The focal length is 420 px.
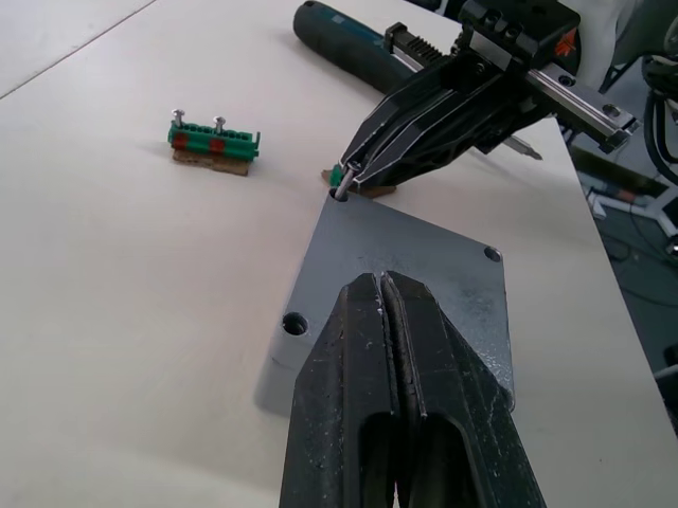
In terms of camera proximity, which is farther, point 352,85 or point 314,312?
point 352,85

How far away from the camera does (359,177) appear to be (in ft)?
0.511

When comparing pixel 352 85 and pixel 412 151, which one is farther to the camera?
pixel 352 85

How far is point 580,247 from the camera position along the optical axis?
0.995ft

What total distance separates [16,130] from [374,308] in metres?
0.231

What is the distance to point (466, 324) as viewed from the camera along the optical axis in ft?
0.451

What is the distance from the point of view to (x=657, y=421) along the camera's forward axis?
0.217 m

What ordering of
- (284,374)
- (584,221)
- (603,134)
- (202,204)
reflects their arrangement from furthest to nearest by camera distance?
(584,221) → (202,204) → (603,134) → (284,374)

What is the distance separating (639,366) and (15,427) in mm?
299

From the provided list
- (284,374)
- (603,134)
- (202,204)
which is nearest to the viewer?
(284,374)

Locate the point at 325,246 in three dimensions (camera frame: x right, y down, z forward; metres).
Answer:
(-0.005, -0.002, 0.141)

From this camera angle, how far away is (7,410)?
13.3cm

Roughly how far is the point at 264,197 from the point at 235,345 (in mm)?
95

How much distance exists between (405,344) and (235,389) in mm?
110

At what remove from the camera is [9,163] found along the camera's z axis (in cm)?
19.6

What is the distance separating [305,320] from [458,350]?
6.1 cm

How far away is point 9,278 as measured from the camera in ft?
0.525

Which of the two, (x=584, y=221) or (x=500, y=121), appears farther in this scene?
(x=584, y=221)

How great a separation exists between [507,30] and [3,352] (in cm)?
21.7

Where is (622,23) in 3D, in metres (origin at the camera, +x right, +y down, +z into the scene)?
(0.125, -0.101, 0.182)

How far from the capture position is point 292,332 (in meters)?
0.124

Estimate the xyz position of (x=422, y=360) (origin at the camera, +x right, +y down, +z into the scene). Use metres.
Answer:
(0.013, 0.016, 0.063)

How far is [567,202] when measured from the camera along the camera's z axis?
0.341 metres
